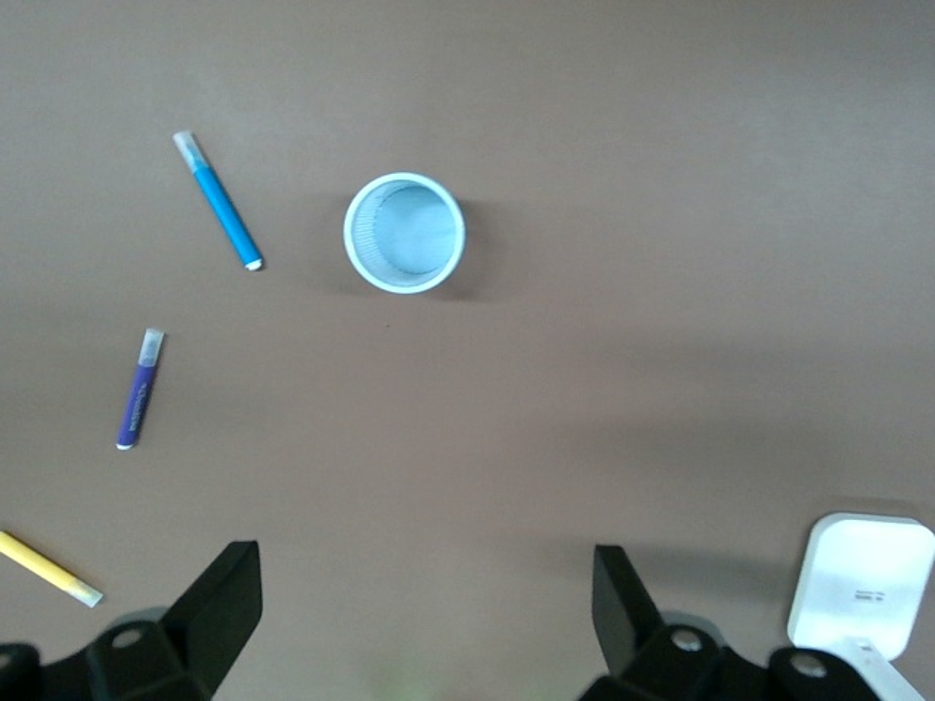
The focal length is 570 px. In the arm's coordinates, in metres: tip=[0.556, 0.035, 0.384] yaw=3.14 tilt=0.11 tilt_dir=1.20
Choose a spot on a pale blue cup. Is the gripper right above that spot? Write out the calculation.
Pale blue cup: pixel (403, 222)
Going straight down, the gripper lands at: (471, 326)
Offset right in the image ≈ -0.060 m
Offset up in the image ≈ 0.098 m
Image right, in the arm's axes = (cos(yaw), sin(yaw)) = (cos(3.14), sin(3.14)) = (-1.000, 0.002)
Image up, in the arm's axes = (-sin(yaw), cos(yaw)) = (-0.002, -1.000)
Move = offset right × image right + offset up × image up = -0.060 × (-1.000, 0.002) + 0.098 × (-0.002, -1.000) = (0.060, -0.098) m
Target = tip + move = (0.556, 0.035) + (0.060, -0.098) = (0.616, -0.063) m
Distance to move = √(0.060² + (-0.098)²) = 0.115 m
Lined up (within 0.02 m)? 0.115 ≥ 0.02, so no
